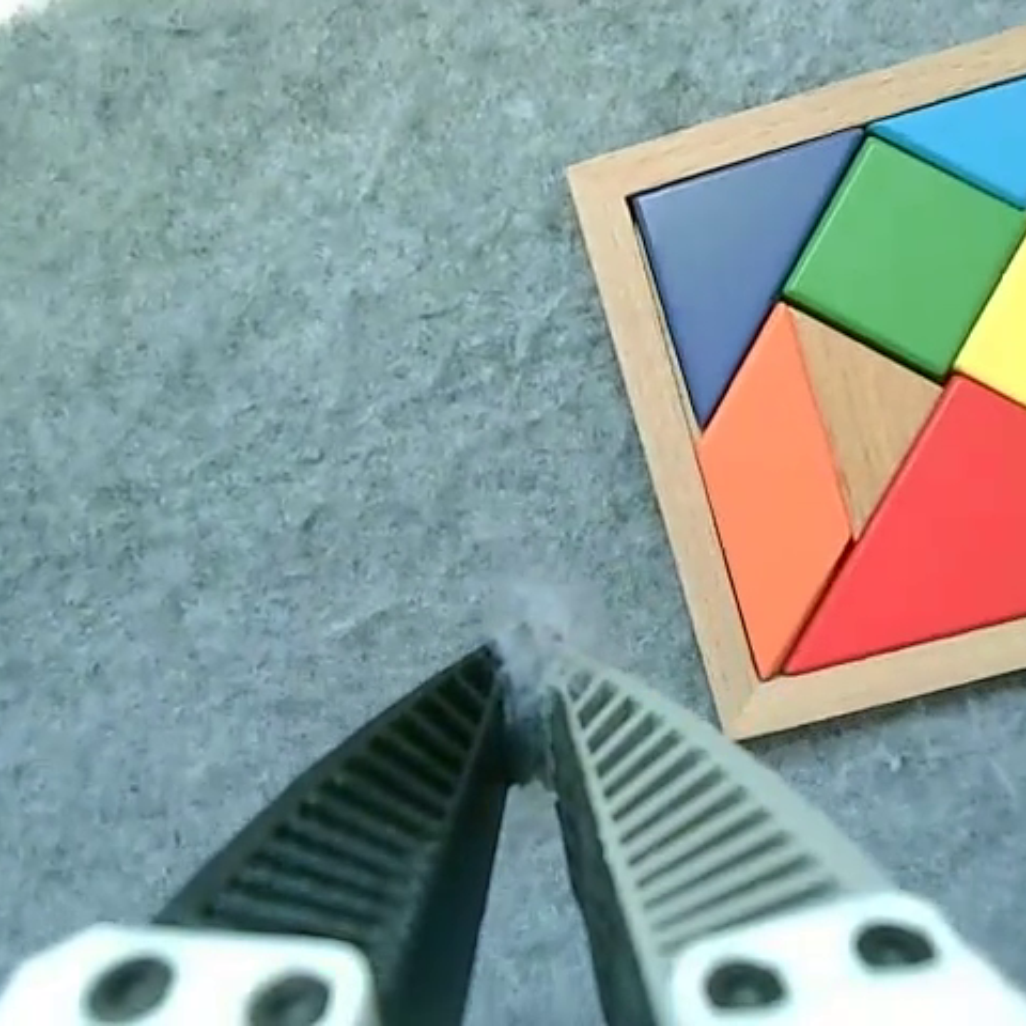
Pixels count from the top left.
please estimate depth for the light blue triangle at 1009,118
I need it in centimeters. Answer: 18.5 centimeters
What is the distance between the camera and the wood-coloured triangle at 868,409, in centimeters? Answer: 18.7 centimeters
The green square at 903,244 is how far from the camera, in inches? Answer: 7.3 inches
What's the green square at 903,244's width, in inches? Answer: 1.4 inches
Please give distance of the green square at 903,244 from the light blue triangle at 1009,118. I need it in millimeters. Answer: 31 millimeters
